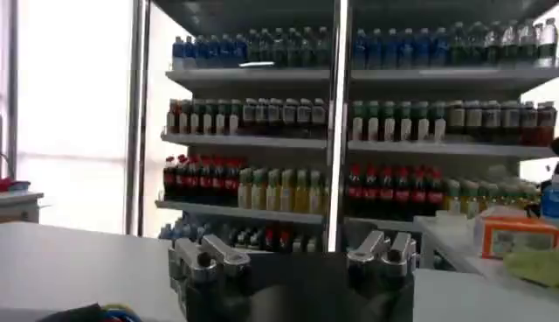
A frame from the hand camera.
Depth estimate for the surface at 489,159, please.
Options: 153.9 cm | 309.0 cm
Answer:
153.9 cm
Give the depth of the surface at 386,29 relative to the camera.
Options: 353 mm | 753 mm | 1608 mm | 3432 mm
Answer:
1608 mm
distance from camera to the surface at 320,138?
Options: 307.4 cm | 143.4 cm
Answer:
143.4 cm
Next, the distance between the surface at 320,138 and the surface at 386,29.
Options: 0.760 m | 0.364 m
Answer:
0.760 m
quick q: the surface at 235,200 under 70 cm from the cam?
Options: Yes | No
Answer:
No
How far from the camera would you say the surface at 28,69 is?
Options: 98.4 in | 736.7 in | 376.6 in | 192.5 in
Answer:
98.4 in
